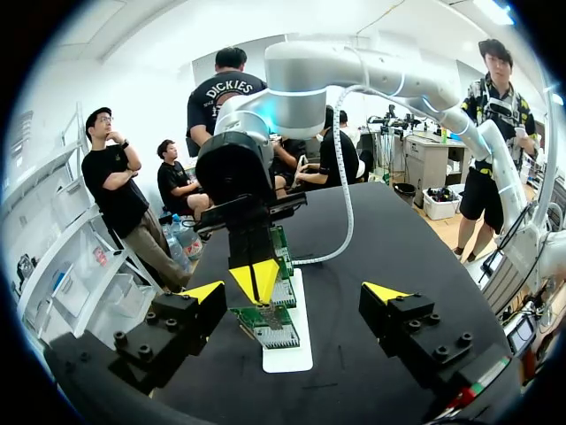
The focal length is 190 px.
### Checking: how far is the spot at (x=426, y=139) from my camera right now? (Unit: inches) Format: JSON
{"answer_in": 61.5}

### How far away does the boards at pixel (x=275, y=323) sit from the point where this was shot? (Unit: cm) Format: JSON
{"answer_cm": 18.8}

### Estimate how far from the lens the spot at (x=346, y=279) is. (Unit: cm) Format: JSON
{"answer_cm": 36.5}

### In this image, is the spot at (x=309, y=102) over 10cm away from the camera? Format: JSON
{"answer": true}

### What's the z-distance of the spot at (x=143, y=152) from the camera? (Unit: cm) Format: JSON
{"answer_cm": 161.8}

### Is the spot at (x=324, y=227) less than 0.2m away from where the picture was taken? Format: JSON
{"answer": false}

